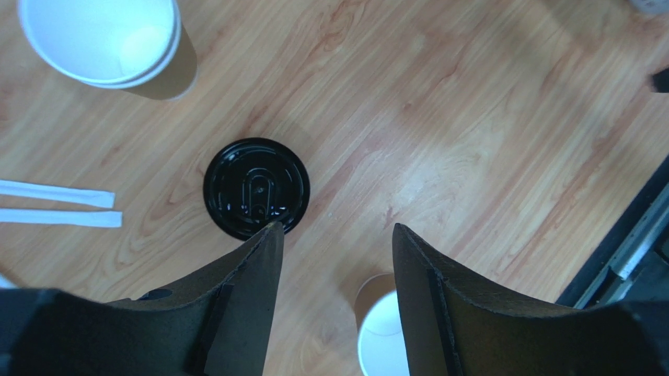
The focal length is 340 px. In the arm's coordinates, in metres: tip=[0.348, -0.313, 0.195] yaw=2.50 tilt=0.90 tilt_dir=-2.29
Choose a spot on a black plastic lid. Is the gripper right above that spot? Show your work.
Black plastic lid: pixel (256, 178)
Where the gripper would land: (319, 214)
Error right in the picture: about -0.058 m
Error up in the picture: about 0.033 m
Picture right, in the arm's axes = (cos(yaw), sin(yaw)) = (cos(2.50), sin(2.50)) = (-0.801, 0.598)
Picture up, in the arm's axes = (-sin(yaw), cos(yaw)) = (-0.598, -0.801)
Move = error right * picture right + error up * picture up = -0.058 * (-0.801, 0.598) + 0.033 * (-0.598, -0.801) = (0.027, -0.061) m
Target = tip + move = (0.348, -0.313) + (0.027, -0.061) = (0.375, -0.374) m
Length of the move = sqrt(0.027^2 + (-0.061)^2) = 0.067 m
Lined up (within 0.02 m)? 0.067 >= 0.02, so no
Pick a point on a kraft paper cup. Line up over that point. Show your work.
Kraft paper cup: pixel (115, 43)
Where the gripper would land: (319, 214)
Error right in the picture: about -0.136 m
Error up in the picture: about 0.112 m
Picture right, in the arm's axes = (cos(yaw), sin(yaw)) = (cos(2.50), sin(2.50)) = (-0.801, 0.598)
Picture up, in the arm's axes = (-sin(yaw), cos(yaw)) = (-0.598, -0.801)
Move = error right * picture right + error up * picture up = -0.136 * (-0.801, 0.598) + 0.112 * (-0.598, -0.801) = (0.042, -0.171) m
Target = tip + move = (0.348, -0.313) + (0.042, -0.171) = (0.390, -0.484) m
Length of the move = sqrt(0.042^2 + (-0.171)^2) = 0.176 m
Lined up to begin with (within 0.02 m)? 0.176 >= 0.02, so no
